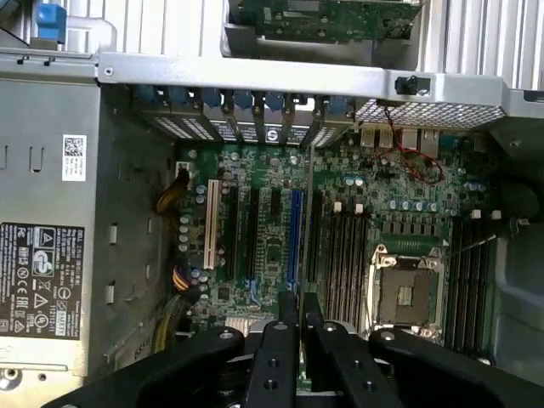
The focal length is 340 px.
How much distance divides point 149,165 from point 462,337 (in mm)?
344

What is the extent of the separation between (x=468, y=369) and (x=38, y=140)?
22.0 centimetres

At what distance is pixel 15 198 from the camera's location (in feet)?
0.60

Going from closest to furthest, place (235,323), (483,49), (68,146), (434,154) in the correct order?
(68,146) → (434,154) → (235,323) → (483,49)

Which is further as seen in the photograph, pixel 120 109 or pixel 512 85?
pixel 512 85

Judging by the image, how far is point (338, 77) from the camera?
0.18 m

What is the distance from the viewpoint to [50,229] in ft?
0.61

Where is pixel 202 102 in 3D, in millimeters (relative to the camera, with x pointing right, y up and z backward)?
(-46, 70, -222)

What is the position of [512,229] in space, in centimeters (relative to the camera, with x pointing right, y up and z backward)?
(23.2, -2.0, -31.9)

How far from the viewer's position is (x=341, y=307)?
1.094 ft

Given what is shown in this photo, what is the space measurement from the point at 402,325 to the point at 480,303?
0.08 metres

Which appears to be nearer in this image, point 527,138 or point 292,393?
point 292,393

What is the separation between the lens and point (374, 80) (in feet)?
0.60

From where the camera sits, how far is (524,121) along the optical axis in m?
0.25

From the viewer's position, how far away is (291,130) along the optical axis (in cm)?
26.2

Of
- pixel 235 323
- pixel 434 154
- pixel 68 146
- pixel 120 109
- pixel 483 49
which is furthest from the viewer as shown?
pixel 483 49

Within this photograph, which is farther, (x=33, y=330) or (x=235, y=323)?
(x=235, y=323)

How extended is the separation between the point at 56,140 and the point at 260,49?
0.760 ft

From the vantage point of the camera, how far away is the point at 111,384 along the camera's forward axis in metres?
0.08

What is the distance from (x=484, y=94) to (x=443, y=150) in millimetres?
163

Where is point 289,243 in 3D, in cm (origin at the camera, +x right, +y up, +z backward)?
(1.8, -3.5, -32.8)

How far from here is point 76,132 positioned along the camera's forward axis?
0.18 meters

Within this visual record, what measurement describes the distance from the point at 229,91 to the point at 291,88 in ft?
0.16
